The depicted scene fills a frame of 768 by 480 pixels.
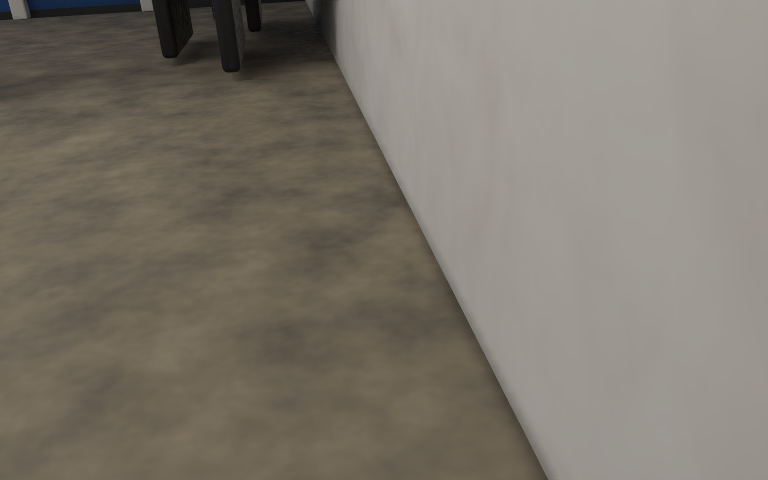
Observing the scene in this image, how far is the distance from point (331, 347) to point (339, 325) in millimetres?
79

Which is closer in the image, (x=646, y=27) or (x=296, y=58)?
(x=646, y=27)

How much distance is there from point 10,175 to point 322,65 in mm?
2011

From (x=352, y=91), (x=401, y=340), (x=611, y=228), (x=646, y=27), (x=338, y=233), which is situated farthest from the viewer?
(x=352, y=91)

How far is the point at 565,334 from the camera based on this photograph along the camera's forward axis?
2.798 feet

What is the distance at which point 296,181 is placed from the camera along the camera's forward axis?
2170mm

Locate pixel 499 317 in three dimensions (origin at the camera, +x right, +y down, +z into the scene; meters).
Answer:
(0.200, 0.134, 1.143)

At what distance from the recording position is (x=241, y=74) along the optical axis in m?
3.79

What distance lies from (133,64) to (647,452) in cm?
424.4

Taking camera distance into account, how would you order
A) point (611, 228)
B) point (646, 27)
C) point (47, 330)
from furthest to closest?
point (47, 330) > point (611, 228) > point (646, 27)

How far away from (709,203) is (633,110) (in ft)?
0.46

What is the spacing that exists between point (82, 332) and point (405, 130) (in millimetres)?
984

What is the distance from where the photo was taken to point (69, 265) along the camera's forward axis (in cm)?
169.1

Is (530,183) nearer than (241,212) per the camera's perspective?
Yes

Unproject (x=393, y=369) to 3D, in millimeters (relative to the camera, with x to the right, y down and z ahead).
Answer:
(18, 243, 1239)

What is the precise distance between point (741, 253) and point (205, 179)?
1951mm

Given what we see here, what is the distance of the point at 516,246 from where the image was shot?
101.0cm

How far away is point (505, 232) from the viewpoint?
1057mm

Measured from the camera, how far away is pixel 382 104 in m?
2.27

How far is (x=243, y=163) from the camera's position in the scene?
7.741ft

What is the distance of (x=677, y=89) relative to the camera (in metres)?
0.55

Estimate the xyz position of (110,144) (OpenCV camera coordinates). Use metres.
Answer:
(-1.096, -0.383, 2.647)

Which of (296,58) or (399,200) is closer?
(399,200)
